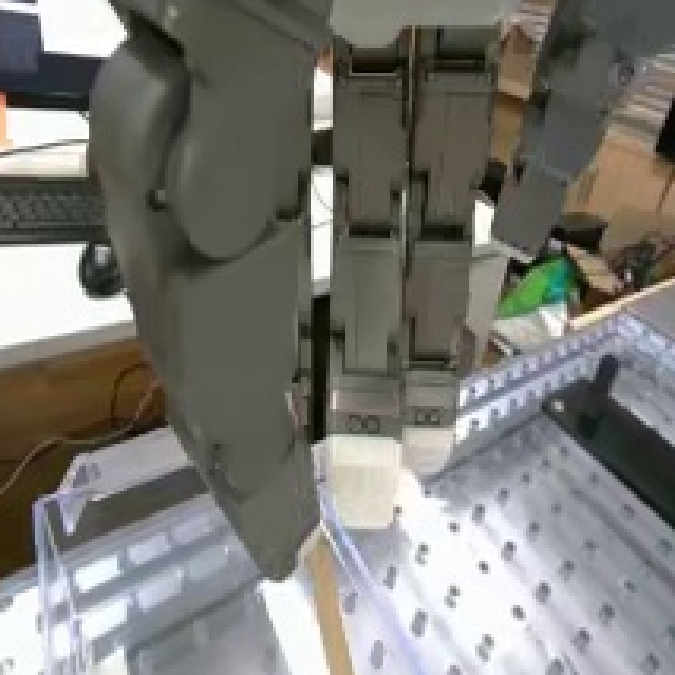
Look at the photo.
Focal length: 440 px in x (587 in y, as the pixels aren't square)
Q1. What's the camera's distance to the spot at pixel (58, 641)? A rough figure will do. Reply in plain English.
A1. I'd say 15 centimetres.

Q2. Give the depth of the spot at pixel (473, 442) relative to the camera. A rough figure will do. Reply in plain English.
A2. It's roughly 34 centimetres from the lens.

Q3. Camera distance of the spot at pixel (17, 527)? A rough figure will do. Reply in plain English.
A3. The camera is 110 centimetres from the spot at pixel (17, 527).

